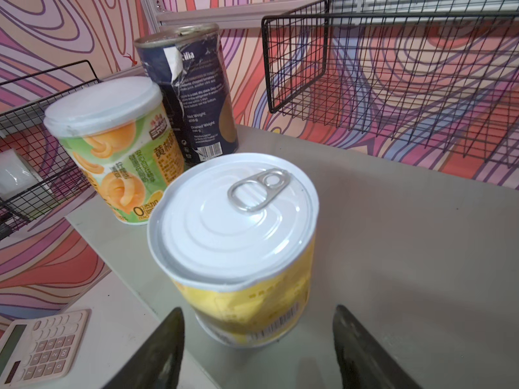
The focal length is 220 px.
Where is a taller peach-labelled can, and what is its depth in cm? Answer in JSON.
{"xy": [108, 123], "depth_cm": 13.4}
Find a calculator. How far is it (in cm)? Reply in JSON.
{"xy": [32, 355], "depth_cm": 44.0}
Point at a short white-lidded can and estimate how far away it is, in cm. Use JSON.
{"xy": [234, 219], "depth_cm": 9.6}
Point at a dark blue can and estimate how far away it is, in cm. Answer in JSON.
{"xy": [180, 53], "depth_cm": 16.9}
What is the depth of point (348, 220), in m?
0.16
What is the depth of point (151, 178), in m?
0.17
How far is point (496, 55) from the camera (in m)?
0.26
